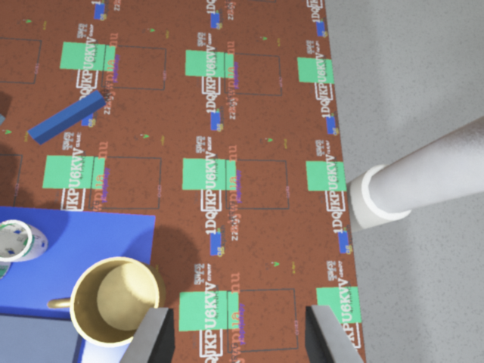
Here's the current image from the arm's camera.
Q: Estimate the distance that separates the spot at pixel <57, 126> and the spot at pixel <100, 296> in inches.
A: 9.7
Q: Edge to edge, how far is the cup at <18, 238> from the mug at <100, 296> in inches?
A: 2.3
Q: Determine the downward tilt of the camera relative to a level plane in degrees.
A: 72
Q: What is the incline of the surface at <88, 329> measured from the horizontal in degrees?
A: 90
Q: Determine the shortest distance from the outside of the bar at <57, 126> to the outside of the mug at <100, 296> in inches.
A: 8.3
